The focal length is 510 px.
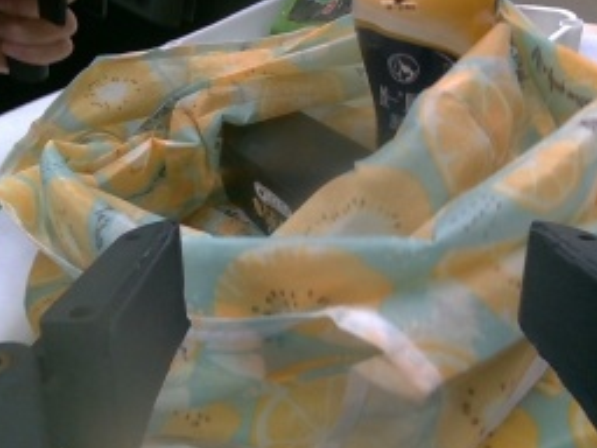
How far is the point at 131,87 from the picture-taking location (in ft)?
0.893

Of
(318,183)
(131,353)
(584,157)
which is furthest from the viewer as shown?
(318,183)

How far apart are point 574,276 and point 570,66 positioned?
121mm

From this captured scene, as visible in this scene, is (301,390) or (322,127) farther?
(322,127)

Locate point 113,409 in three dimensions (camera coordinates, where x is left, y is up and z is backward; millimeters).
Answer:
(24, -24, -67)

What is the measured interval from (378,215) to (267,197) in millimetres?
118

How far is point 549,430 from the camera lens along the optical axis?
0.545ft

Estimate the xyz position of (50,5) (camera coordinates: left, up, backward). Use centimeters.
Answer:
(14.0, 12.3, -28.5)

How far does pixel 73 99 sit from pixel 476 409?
23.4 cm

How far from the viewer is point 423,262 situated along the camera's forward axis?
118 mm

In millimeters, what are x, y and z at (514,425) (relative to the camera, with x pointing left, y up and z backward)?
(-73, -68, -171)

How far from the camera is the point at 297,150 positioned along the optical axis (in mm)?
252

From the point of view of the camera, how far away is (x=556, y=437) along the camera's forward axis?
0.538ft

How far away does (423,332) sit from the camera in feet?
0.382

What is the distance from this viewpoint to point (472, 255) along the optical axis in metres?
0.123

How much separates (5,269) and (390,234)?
27.3cm

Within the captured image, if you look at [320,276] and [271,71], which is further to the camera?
[271,71]

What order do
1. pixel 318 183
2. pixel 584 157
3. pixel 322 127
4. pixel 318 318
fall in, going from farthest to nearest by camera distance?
1. pixel 322 127
2. pixel 318 183
3. pixel 584 157
4. pixel 318 318

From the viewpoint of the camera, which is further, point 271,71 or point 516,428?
point 271,71

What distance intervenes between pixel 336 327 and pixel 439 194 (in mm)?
55

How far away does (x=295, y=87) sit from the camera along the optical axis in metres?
0.269

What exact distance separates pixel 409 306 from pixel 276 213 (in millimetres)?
140

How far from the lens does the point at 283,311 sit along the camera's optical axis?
12.0 cm
